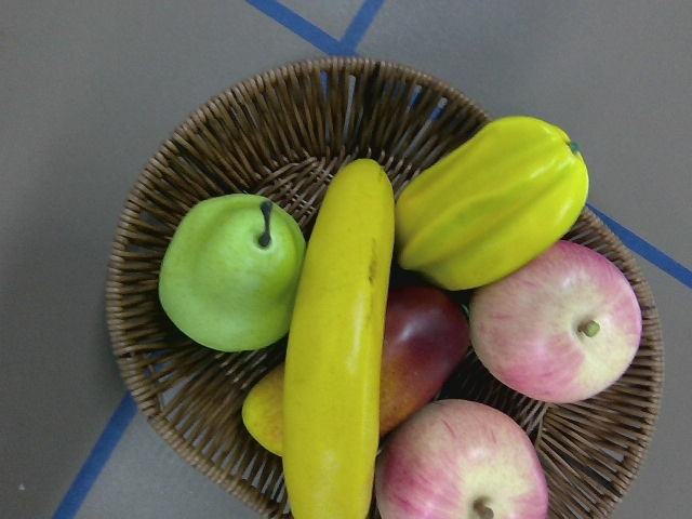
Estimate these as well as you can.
Question: What's the end-to-end length of the yellow star fruit at (492, 199)? Measure in cm.
Answer: About 8.9 centimetres, I think.

Question: Width across the yellow star fruit at (492, 199), please. Measure in cm.
Answer: About 5.9 centimetres, judging by the image.

Question: Need the closer of the wicker basket and the green pear to the camera.
Answer: The closer one is the green pear.

Question: How far from the green pear at (227, 270) is the dark red fruit at (422, 341)? Measure in cm.
Answer: The distance is about 9.3 centimetres.

